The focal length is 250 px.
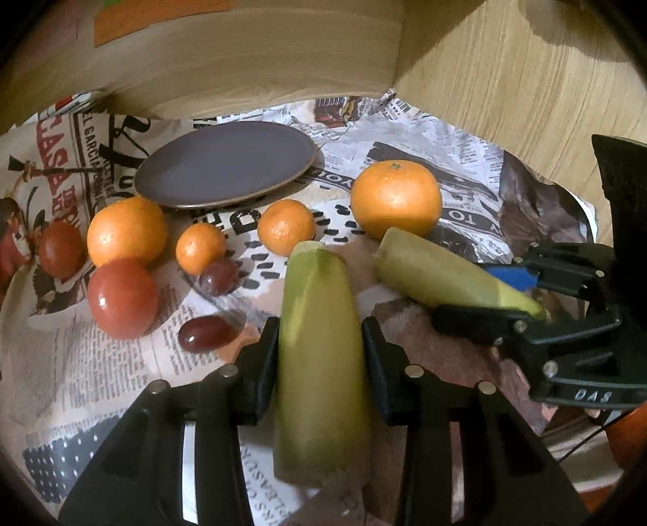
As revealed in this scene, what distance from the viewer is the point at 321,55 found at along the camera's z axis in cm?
30.3

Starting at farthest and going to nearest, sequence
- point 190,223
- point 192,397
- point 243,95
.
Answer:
1. point 243,95
2. point 190,223
3. point 192,397

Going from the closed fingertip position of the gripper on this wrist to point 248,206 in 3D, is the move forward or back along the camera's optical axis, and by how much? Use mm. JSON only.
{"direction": "forward", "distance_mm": 63}

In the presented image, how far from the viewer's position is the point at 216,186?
201 millimetres

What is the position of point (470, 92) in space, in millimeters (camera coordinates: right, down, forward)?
(221, -253, 260)

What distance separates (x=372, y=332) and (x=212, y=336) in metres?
0.073

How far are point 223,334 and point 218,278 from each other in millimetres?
32

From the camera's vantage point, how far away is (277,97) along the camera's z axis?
1.097 ft

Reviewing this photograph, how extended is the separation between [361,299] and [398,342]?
3.3cm

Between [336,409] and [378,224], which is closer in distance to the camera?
[336,409]

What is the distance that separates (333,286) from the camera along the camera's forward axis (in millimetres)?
108

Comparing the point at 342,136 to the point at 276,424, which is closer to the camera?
the point at 276,424

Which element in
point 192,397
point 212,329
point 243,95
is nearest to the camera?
point 192,397

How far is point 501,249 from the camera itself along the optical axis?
6.43 inches

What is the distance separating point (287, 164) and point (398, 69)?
1.165ft

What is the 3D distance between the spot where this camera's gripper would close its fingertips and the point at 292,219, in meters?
0.063

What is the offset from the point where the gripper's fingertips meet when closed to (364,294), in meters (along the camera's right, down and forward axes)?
(0.024, -0.016, 0.009)

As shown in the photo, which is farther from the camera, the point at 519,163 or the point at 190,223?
the point at 519,163

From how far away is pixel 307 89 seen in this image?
1.132ft

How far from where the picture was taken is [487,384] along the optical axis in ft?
0.205

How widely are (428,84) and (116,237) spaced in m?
0.468

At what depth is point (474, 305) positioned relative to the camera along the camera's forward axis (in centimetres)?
10.6

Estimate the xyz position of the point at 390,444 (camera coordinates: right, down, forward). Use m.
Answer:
(0.029, 0.080, 0.083)

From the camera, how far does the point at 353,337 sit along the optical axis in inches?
3.71

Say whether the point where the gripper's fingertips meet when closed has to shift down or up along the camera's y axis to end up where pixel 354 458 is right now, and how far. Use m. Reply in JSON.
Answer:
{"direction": "down", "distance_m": 0.028}

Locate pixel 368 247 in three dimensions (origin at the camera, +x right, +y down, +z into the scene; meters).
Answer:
(0.031, -0.009, 0.166)

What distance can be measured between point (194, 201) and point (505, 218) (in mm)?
298
